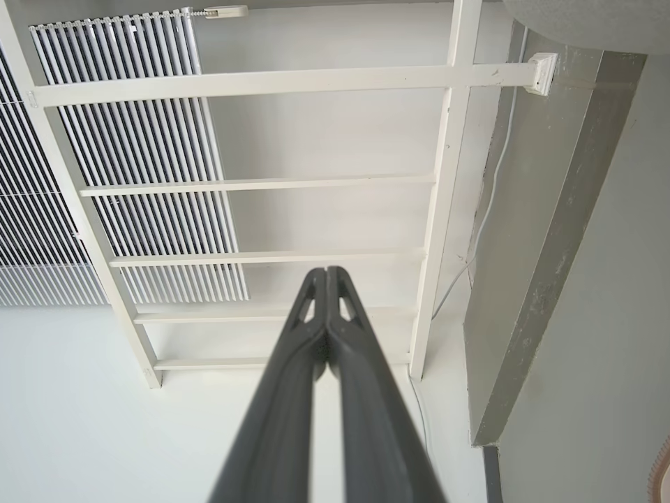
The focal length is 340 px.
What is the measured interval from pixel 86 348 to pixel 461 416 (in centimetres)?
127.7

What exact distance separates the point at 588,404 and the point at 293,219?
0.847 meters

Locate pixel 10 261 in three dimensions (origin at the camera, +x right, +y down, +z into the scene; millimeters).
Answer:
(-1106, 35, 1069)

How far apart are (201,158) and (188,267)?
1.140 feet

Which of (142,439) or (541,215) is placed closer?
(541,215)

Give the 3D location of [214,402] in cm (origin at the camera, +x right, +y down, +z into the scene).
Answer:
(-39.1, 49.1, 108.7)

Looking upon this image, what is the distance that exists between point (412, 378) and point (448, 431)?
188 millimetres

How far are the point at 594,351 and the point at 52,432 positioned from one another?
1.527m

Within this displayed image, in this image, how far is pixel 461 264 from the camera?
1.131 meters

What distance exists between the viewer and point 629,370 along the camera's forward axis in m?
0.577

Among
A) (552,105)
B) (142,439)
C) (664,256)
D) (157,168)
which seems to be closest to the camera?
(664,256)

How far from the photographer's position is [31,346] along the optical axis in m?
1.130

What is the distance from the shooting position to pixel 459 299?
1148mm

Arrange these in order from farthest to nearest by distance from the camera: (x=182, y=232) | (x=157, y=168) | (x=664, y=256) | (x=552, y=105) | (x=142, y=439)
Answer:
(x=142, y=439), (x=182, y=232), (x=157, y=168), (x=552, y=105), (x=664, y=256)

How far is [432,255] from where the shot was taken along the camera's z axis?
850mm

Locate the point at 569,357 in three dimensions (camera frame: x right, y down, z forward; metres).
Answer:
(0.492, 0.222, 0.732)

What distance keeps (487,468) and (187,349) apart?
1.015m

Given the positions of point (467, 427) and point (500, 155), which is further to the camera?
point (467, 427)

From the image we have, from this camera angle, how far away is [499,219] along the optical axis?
2.854ft

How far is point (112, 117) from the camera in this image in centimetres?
74.8

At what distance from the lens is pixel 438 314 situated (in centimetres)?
114.0

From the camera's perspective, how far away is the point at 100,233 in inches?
31.79

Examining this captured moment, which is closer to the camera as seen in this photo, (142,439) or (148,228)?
(148,228)
